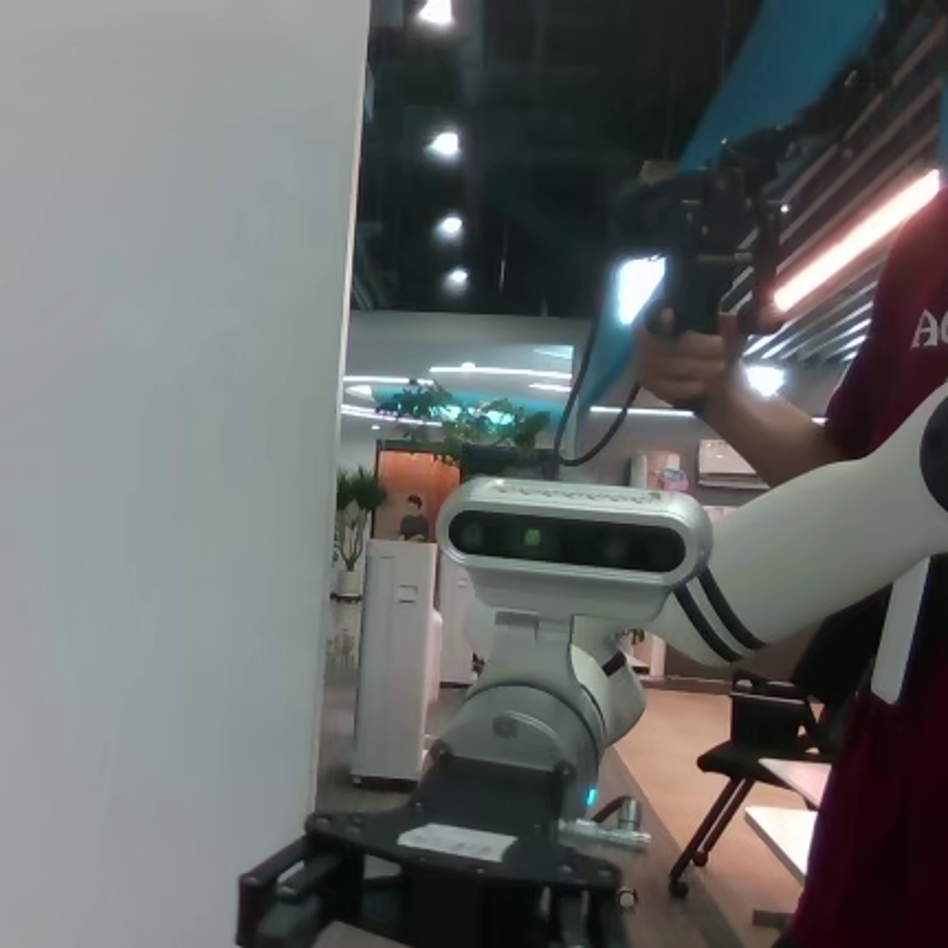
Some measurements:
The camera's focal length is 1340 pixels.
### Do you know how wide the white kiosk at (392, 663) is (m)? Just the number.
0.248

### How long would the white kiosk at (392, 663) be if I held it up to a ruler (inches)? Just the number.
30.3

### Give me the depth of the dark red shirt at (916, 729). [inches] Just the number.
33.0

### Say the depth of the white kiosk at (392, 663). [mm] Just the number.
4217

